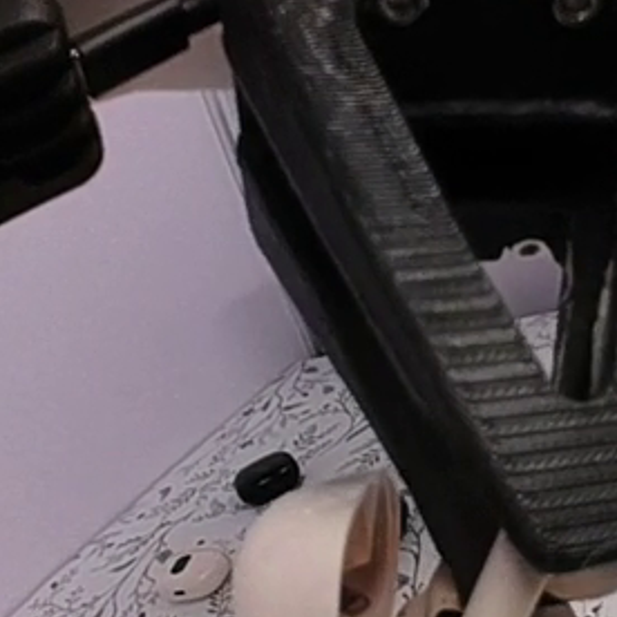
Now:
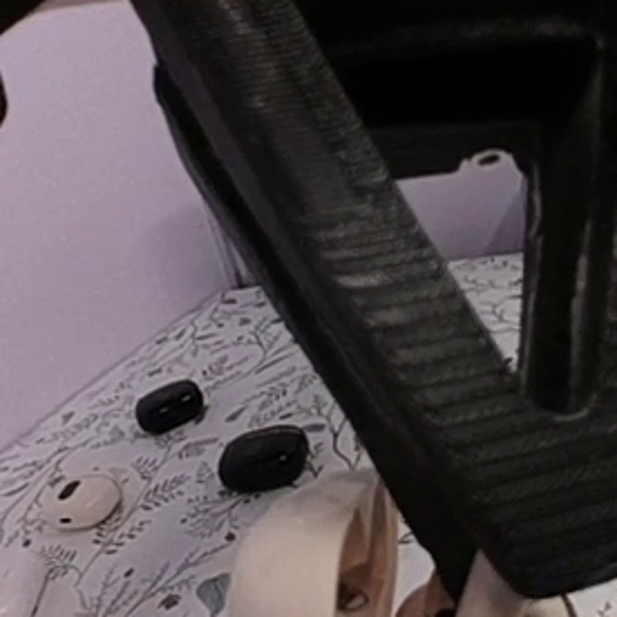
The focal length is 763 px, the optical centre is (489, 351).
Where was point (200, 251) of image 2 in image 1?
[277, 323]
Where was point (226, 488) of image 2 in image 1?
hidden
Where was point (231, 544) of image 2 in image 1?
hidden
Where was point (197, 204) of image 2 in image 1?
[271, 278]
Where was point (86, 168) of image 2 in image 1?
[162, 253]
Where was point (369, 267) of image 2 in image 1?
moved
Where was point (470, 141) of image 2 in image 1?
moved
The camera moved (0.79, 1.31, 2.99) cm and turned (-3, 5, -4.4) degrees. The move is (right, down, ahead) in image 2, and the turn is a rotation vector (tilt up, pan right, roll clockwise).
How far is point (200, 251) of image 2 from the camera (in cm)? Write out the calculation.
Same point in image 1: (277, 323)
Lens distortion: too large to triangulate
Depth by eye: about 82.3 cm
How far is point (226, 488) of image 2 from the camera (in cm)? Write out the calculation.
Same point in image 1: hidden, so can't triangulate
Depth by eye: about 42.9 cm
